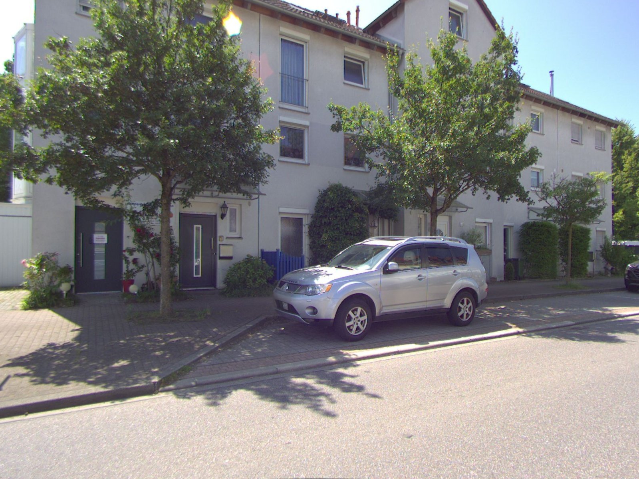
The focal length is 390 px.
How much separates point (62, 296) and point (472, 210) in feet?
46.5

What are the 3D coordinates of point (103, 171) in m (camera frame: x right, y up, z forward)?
(-3.30, 1.00, 6.02)

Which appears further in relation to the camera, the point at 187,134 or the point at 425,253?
the point at 425,253

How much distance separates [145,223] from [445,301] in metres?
7.58

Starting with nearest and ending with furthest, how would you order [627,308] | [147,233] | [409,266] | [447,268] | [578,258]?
[409,266] → [447,268] → [147,233] → [627,308] → [578,258]

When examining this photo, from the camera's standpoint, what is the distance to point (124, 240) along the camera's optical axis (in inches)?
396

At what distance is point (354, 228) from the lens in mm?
11812

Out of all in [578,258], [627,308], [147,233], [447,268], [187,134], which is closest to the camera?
[187,134]

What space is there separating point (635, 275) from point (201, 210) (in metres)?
14.9

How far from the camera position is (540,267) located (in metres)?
17.1

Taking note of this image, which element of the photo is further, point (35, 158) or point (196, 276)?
point (196, 276)

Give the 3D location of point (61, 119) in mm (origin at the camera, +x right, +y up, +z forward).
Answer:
(-4259, 1902, 6502)

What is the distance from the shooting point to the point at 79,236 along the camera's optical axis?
9695 mm

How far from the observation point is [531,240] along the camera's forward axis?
17.3 meters

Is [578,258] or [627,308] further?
[578,258]

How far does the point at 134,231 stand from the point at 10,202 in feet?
18.4

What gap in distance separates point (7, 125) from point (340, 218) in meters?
8.08

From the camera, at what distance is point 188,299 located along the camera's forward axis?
9100mm

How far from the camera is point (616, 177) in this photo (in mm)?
37247

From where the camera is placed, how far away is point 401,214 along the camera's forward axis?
46.2 ft

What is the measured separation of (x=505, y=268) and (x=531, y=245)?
6.98 ft

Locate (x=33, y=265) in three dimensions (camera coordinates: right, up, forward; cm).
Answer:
(-598, -53, 822)

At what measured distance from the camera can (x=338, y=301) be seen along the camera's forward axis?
625 cm
